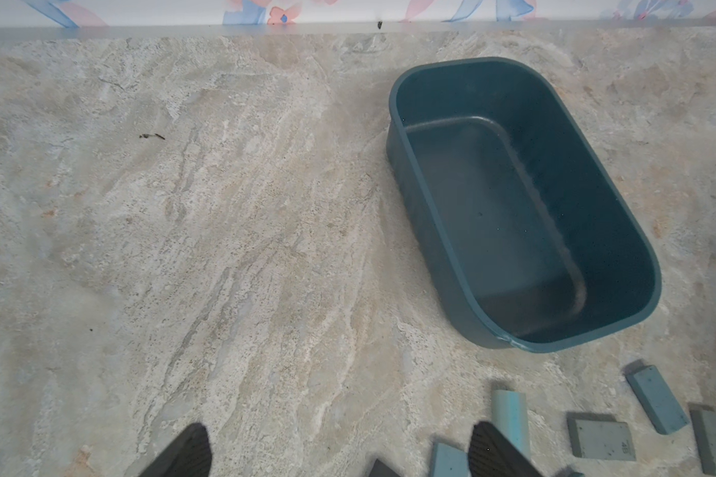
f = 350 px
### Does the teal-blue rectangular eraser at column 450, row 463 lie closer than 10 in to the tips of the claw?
yes

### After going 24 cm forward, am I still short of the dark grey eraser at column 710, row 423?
no

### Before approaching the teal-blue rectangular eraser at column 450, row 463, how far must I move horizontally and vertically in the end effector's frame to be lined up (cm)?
right by 7.5, down by 15.2

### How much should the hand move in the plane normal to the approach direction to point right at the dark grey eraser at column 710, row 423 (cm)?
right by 29.6, down by 16.0

